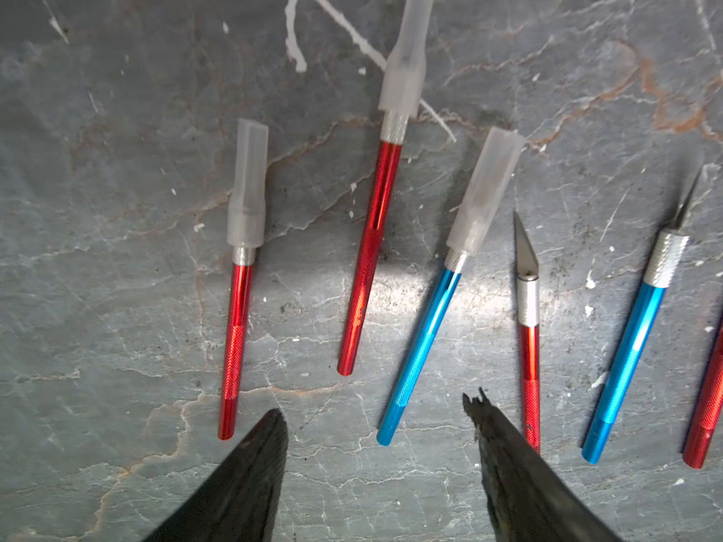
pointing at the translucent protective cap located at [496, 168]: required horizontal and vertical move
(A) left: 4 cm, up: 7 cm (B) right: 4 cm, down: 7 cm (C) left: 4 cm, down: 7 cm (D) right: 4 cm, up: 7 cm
(D) right: 4 cm, up: 7 cm
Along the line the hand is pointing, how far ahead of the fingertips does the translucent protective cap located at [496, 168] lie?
4 cm
